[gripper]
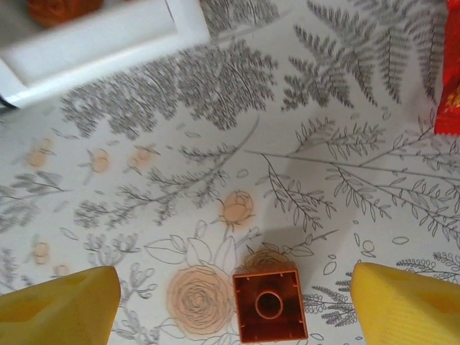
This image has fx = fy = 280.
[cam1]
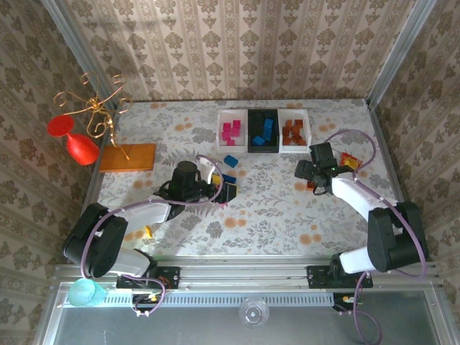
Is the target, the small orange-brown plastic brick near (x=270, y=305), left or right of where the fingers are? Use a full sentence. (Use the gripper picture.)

To bring the tool in line with the small orange-brown plastic brick near (x=270, y=305), nudge it right.

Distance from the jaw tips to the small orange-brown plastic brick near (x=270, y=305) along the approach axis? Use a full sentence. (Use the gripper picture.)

The forward distance from the fingertips along the tool axis to the small orange-brown plastic brick near (x=270, y=305) is 2.6cm.

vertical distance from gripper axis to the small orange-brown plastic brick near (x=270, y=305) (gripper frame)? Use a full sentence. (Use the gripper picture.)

In the eye-in-hand camera, the up/down gap between the gripper's aim and the small orange-brown plastic brick near (x=270, y=305) is 4.4cm down.

